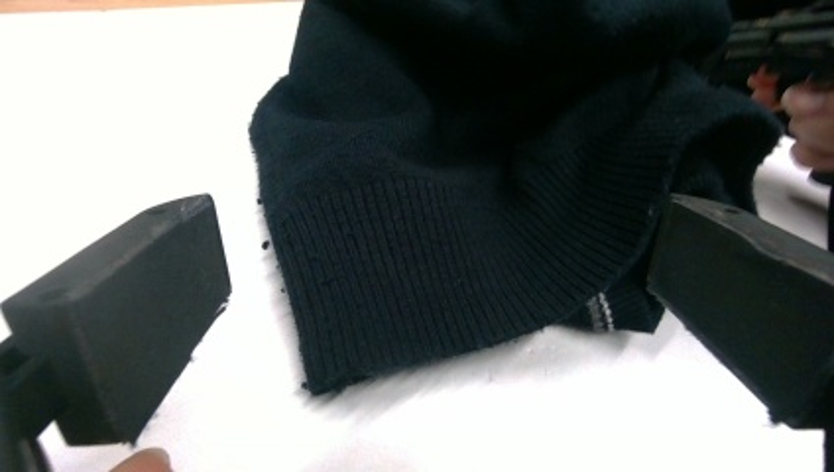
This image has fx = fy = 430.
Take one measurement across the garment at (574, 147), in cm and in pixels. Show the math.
Real size ≈ 19.3 cm
Edge pixels: (264, 206), (765, 112)
Size in the image = √((765 − 264)² + (206 − 112)²) = 510 px
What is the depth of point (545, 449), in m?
0.14
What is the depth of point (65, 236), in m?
0.16
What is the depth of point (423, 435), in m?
0.13
